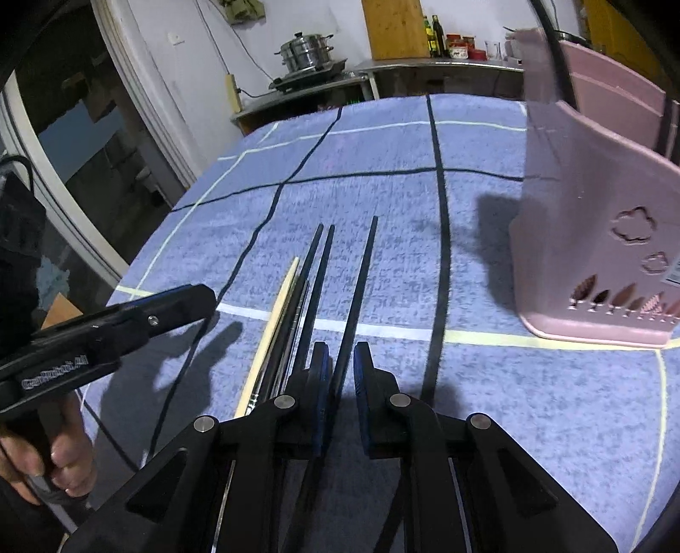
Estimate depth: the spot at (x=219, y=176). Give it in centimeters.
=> 34.3 centimeters from the camera.
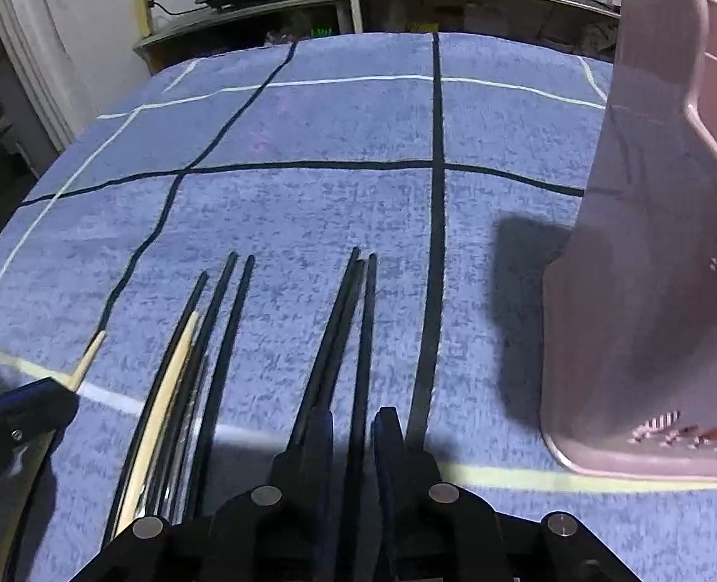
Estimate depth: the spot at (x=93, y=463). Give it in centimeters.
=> 11.2 centimeters from the camera.
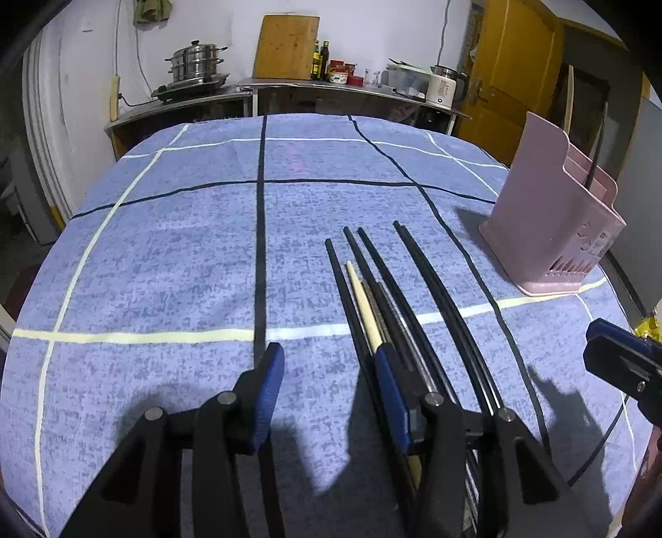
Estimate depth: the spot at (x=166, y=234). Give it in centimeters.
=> 14.8 centimeters from the camera.
